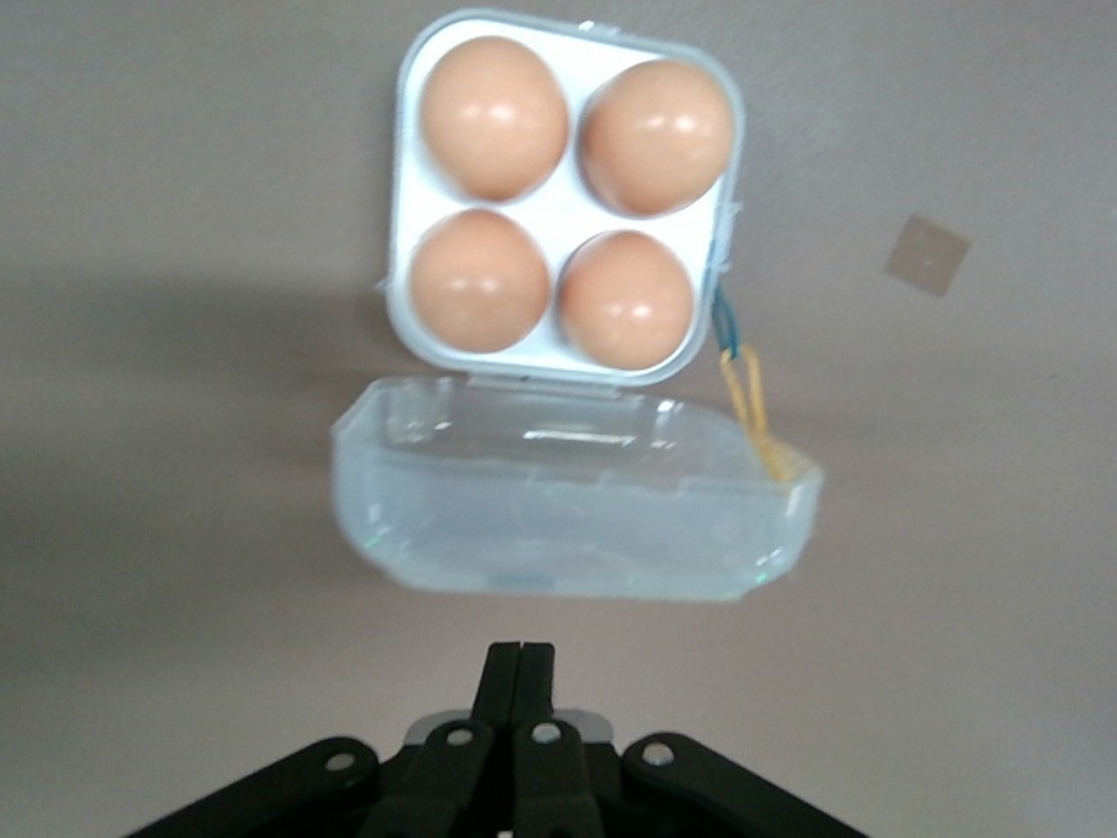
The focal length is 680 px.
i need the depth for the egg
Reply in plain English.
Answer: The depth of the egg is 18 centimetres.
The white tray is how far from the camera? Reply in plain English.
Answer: The camera is separated from the white tray by 21 centimetres.
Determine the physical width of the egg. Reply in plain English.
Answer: A gripper closing on the egg needs an opening of about 4 centimetres.
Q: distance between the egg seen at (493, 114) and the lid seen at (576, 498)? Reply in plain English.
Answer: The actual distance between the egg and the lid is close to 11 centimetres.
